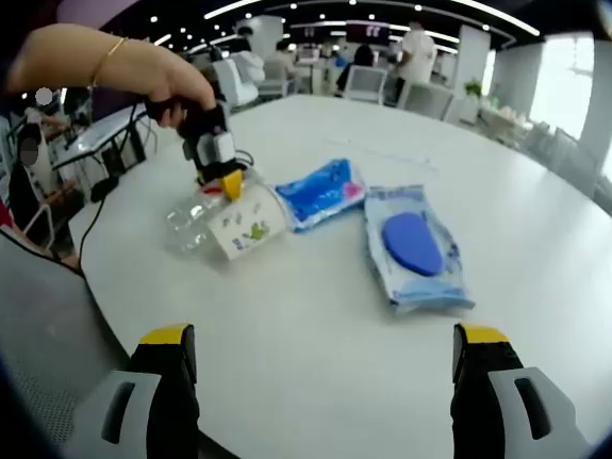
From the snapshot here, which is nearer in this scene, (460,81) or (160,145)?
(160,145)

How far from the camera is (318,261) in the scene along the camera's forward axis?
10.13 inches

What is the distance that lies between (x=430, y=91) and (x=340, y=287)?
5.275 ft

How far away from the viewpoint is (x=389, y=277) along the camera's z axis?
217 millimetres

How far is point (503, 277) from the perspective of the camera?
217mm

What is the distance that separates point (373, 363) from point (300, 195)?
22.8 centimetres

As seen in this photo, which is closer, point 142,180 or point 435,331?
point 435,331

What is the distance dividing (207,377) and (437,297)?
232mm

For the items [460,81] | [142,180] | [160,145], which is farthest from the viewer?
[460,81]

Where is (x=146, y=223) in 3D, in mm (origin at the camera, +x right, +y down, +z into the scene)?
(-274, -11, 316)

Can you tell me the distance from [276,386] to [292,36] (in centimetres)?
379.7

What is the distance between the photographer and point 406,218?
0.29 metres

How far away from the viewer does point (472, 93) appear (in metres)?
2.12

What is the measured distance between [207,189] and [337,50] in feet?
12.79

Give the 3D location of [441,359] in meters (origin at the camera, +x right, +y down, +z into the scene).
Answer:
(0.126, 0.125, 0.160)

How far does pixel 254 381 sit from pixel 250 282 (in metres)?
0.11

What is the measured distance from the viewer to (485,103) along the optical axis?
193.1 cm

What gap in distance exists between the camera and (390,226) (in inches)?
10.90

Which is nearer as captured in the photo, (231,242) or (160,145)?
(231,242)

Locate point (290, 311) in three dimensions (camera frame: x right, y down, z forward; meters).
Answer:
(-0.016, 0.080, 0.211)

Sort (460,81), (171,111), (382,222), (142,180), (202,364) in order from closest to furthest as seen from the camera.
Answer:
(202,364) < (171,111) < (382,222) < (142,180) < (460,81)

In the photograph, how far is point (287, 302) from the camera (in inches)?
8.60

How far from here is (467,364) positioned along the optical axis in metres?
0.06
